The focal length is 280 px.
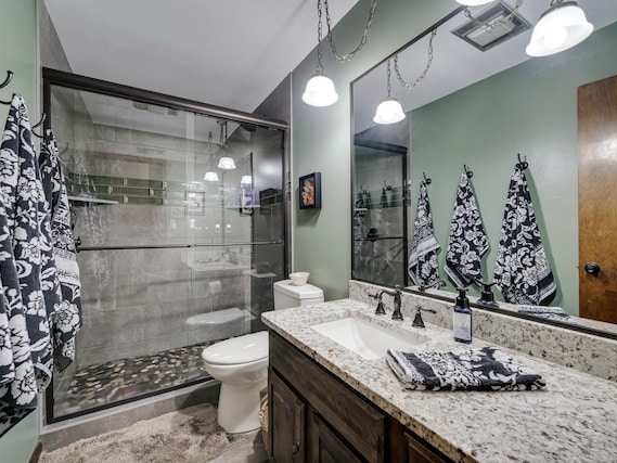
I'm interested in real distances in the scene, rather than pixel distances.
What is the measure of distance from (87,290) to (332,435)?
94.1 inches

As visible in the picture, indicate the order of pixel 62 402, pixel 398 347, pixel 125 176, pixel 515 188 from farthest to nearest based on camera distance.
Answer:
1. pixel 125 176
2. pixel 62 402
3. pixel 398 347
4. pixel 515 188

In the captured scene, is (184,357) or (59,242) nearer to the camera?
(59,242)

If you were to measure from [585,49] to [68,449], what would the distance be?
112 inches

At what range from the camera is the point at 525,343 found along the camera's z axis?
88 centimetres

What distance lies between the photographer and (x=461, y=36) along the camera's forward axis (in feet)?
3.59

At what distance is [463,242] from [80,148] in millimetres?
2668

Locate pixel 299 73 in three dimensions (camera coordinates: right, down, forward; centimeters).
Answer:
(-7, -125, 219)

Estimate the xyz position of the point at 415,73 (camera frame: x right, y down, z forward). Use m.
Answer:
(0.50, -0.73, 1.28)

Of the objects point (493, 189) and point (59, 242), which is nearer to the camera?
point (493, 189)

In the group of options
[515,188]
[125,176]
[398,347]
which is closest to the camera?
[515,188]

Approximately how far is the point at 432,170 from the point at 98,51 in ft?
8.09

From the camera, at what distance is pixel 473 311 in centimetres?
102

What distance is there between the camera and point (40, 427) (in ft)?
5.14

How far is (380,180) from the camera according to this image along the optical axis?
1.49 m

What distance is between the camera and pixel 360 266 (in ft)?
5.36

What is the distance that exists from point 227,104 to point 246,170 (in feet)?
2.64

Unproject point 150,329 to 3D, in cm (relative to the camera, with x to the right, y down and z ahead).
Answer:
(-147, 91, 259)

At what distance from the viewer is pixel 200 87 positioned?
2.52 metres

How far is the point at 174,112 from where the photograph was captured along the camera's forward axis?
2184 mm

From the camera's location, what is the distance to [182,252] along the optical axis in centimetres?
256

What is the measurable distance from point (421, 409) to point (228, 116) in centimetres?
227

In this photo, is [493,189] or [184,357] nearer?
[493,189]
